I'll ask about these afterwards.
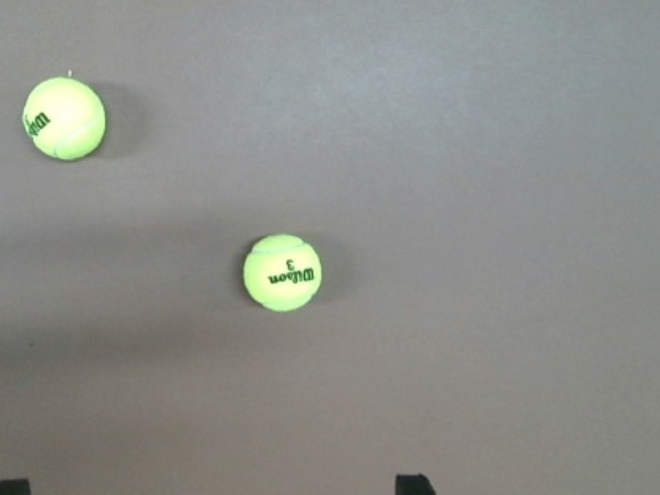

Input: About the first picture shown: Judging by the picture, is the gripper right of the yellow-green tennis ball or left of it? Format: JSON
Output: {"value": "right"}
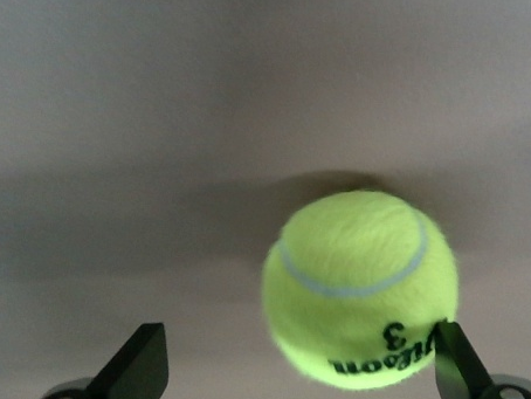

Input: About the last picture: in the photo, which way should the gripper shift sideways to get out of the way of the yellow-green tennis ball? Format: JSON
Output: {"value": "left"}
